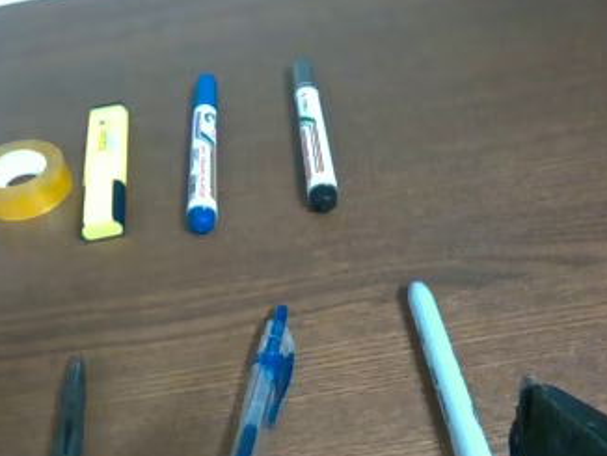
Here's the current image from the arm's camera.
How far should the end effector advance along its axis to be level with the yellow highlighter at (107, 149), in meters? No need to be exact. 0.27 m
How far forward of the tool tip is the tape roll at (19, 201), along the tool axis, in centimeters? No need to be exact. 24 cm
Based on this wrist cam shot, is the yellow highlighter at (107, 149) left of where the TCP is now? yes
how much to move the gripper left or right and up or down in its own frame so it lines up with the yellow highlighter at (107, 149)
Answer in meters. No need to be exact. left 0.07 m, down 0.06 m
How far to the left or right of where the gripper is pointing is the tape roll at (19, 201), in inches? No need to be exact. left 5 in
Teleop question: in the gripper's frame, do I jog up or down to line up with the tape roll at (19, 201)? down
